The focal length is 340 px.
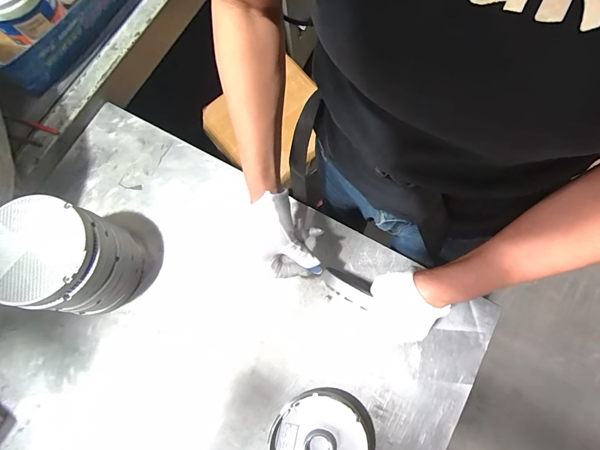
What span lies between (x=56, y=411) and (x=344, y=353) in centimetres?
47.6

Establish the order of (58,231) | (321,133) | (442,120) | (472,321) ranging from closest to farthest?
(442,120), (321,133), (58,231), (472,321)

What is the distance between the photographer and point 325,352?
54.4 centimetres

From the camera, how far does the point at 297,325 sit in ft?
1.813

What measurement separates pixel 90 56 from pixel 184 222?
1.234ft

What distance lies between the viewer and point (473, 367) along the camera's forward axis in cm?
51.2

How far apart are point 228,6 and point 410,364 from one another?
0.538m

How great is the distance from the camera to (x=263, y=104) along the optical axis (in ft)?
1.289

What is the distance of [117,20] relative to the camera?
0.699 meters

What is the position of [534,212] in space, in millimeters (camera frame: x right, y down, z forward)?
(226, -12, 307)

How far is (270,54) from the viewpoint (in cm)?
38.0

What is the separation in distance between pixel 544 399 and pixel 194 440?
4.279 feet

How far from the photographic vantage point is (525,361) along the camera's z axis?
123.0 cm

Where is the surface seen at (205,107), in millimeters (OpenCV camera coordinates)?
(-259, -327, 959)

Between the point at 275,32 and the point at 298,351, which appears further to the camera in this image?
the point at 298,351

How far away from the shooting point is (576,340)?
1202 millimetres

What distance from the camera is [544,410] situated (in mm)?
1179

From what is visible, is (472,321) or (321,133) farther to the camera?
(472,321)

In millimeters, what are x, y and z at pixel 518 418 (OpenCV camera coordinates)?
(812, 717, 1186)

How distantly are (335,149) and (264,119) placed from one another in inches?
3.56

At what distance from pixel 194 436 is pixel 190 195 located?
0.398m

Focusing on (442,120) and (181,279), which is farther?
(181,279)

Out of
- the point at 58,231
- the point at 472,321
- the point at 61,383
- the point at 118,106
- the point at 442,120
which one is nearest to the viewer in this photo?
the point at 442,120
